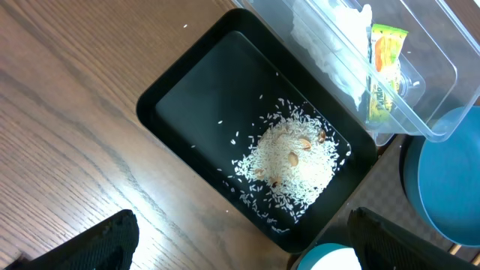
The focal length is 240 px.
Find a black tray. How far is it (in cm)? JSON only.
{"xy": [237, 67], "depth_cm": 33.2}
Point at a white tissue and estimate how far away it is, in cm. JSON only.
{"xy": [317, 17], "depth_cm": 26.4}
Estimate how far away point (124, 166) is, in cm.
29.9
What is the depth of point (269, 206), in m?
0.332
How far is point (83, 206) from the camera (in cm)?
28.9
